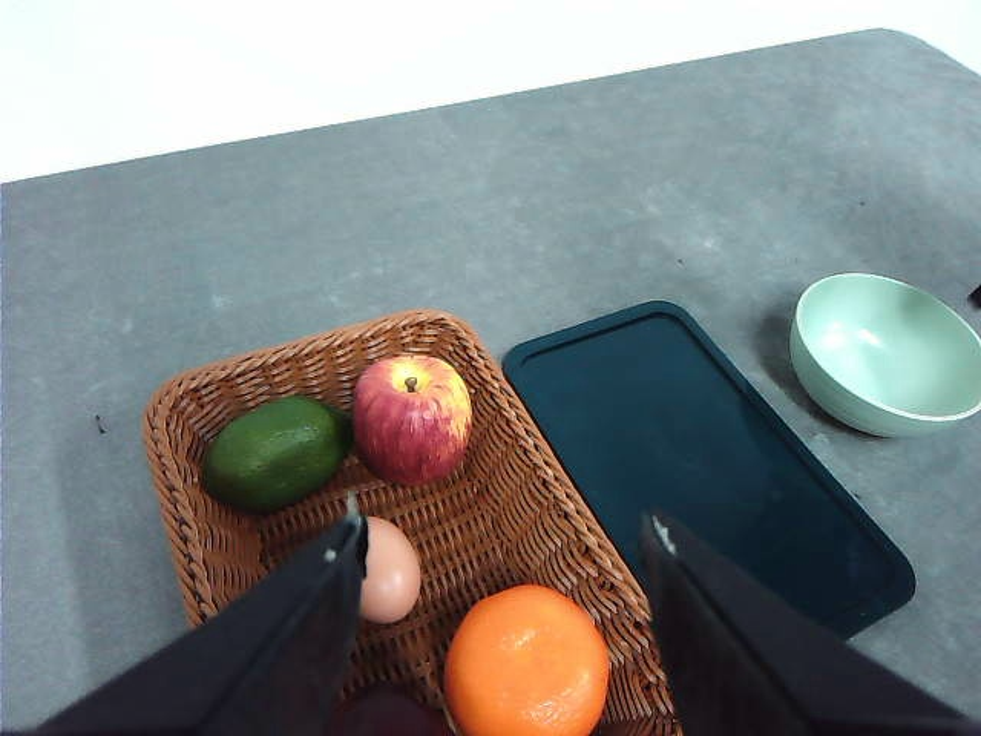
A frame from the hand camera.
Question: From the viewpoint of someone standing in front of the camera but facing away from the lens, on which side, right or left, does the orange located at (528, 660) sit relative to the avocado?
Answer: right

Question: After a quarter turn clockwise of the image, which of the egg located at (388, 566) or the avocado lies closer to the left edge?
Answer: the egg

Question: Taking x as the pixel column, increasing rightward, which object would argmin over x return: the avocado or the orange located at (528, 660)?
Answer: the avocado

